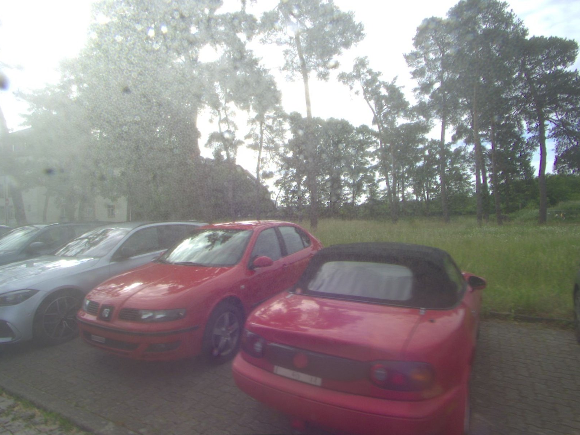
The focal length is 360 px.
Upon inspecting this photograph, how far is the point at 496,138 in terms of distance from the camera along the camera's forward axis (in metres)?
42.8

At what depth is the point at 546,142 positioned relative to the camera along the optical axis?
38337 mm

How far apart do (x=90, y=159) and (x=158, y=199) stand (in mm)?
18454

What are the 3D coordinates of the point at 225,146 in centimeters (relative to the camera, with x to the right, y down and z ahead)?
(-249, -260, 1355)

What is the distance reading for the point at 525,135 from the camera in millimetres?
37102

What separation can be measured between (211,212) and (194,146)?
4044 mm

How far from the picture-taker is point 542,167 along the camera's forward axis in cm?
3840

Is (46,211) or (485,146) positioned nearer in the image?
(46,211)

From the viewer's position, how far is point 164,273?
3976 mm

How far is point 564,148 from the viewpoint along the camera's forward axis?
129 ft

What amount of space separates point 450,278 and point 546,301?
331 centimetres

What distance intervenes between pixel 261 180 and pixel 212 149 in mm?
40525

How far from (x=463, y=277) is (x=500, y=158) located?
50212 mm

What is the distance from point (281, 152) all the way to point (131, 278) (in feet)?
171

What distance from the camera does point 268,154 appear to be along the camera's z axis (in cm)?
5835

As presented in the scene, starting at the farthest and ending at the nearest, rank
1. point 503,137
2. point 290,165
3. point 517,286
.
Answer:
point 290,165 > point 503,137 > point 517,286

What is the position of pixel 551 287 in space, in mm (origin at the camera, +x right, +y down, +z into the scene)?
(4053, 1052, 5769)

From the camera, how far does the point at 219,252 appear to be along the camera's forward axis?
5740 millimetres

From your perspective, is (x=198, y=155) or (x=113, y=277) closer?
(x=113, y=277)

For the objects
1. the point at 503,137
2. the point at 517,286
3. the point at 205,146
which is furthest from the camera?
the point at 503,137

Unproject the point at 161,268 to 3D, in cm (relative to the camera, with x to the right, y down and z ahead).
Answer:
(-154, 59, 415)

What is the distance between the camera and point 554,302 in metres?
5.13

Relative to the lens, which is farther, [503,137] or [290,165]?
[290,165]
